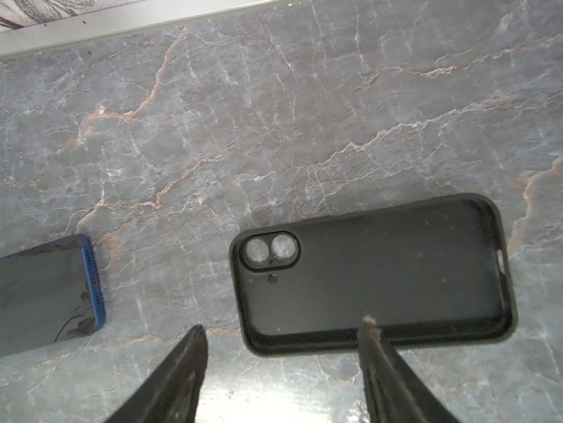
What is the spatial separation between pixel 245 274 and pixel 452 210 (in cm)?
12.6

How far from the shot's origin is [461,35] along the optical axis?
134 mm

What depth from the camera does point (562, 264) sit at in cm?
12.7

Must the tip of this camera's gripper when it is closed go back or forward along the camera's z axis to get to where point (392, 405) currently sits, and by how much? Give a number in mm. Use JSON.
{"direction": "back", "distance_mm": 25}

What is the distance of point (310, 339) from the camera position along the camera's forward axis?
150 millimetres

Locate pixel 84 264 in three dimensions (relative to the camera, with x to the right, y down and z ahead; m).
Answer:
(-0.145, 0.036, 0.177)

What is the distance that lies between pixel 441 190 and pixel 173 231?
173 millimetres

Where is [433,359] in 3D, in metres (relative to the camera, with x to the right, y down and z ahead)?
(0.087, 0.079, 0.140)

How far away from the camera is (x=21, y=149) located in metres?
0.196

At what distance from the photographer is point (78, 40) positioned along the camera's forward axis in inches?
7.48

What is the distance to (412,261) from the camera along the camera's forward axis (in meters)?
0.137

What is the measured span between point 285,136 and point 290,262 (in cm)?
7.6

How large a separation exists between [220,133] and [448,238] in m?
0.152

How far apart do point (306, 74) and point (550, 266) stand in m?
0.169

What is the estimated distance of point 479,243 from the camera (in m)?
0.131

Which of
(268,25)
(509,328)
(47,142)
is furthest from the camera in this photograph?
(47,142)

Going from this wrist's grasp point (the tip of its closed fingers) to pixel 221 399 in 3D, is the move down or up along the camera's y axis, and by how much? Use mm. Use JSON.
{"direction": "down", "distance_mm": 72}

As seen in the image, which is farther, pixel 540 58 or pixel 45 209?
pixel 45 209

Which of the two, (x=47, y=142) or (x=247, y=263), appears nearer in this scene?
(x=247, y=263)

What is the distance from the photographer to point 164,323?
17.3 cm

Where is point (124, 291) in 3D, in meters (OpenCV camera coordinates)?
(-0.117, 0.055, 0.179)

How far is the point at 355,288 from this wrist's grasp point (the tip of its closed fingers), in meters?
0.066

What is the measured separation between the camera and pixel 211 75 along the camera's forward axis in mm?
163

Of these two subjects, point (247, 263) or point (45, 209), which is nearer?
point (247, 263)

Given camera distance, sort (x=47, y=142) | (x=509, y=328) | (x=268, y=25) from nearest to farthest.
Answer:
(x=509, y=328) < (x=268, y=25) < (x=47, y=142)

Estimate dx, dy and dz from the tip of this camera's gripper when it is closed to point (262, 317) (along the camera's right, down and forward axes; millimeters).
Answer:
(-11, 16, 59)

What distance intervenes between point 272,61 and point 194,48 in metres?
0.059
